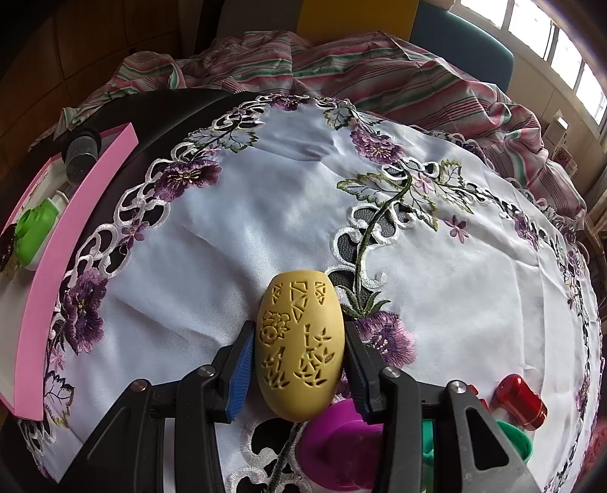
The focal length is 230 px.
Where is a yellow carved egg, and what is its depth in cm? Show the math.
Position in the image: (299, 348)
Endpoints: (254, 343), (344, 348)
Span in the image = sqrt((344 - 254)**2 + (348 - 343)**2) = 90 px
True span ~ 4.0 cm
Depth = focal length * true span / span in the image = 230 * 4.0 / 90 = 10.2 cm
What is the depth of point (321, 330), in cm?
9.7
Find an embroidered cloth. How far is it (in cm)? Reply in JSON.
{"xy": [265, 227], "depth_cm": 15.4}
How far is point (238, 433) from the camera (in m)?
0.091
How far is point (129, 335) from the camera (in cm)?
10.6
